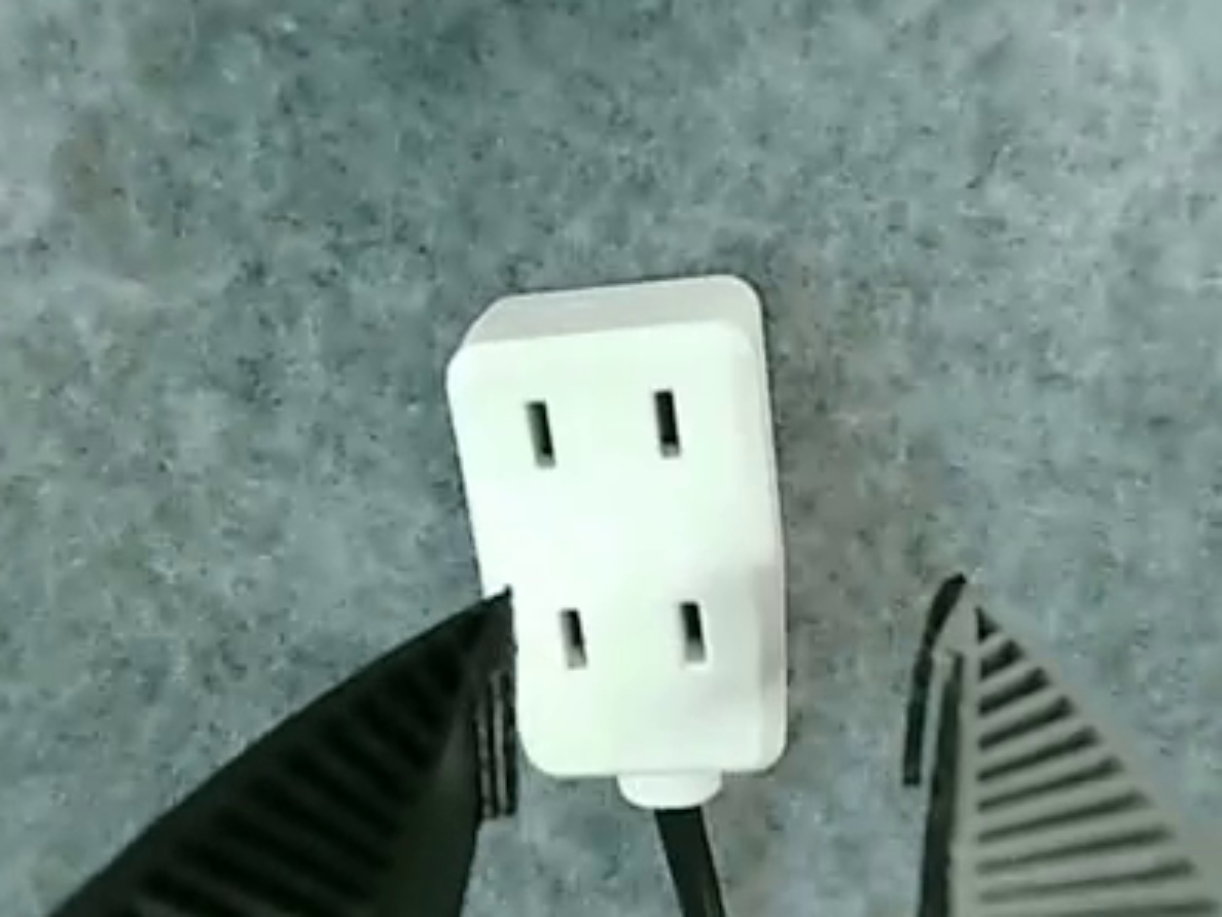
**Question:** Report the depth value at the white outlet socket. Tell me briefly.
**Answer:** Somewhere near 0.131 metres.

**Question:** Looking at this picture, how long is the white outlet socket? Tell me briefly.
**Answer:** I make the white outlet socket about 0.054 metres.

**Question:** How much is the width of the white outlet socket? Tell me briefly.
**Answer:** About 0.029 metres, judging by the image.

